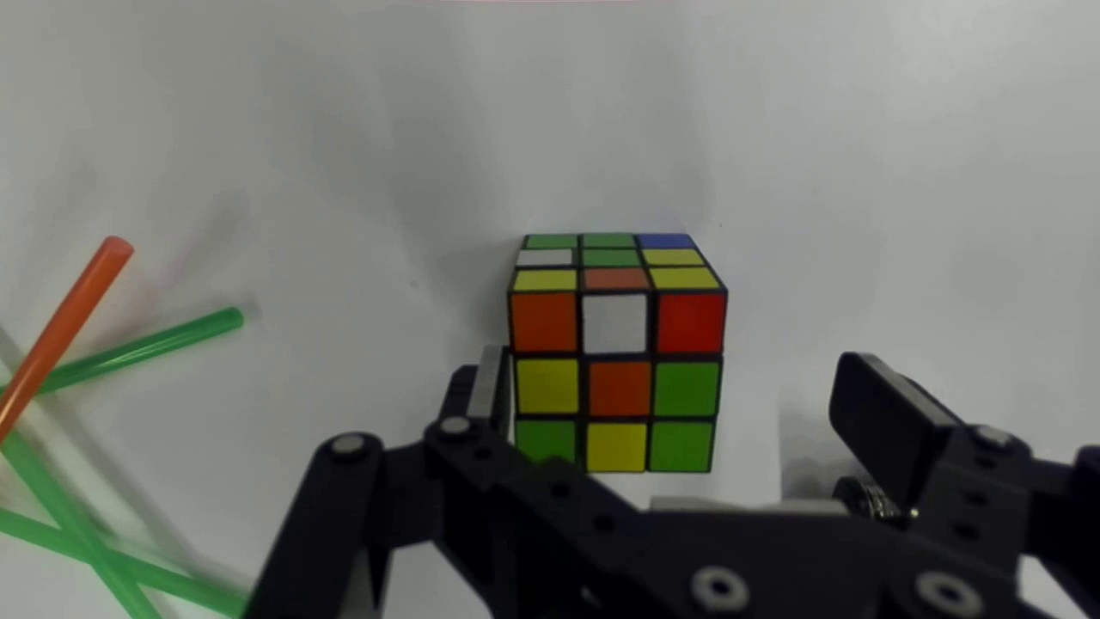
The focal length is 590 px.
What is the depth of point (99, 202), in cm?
19.7
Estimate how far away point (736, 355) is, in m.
0.205
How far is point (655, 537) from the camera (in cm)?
8.1
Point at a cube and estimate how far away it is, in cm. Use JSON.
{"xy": [616, 293], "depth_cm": 14.1}
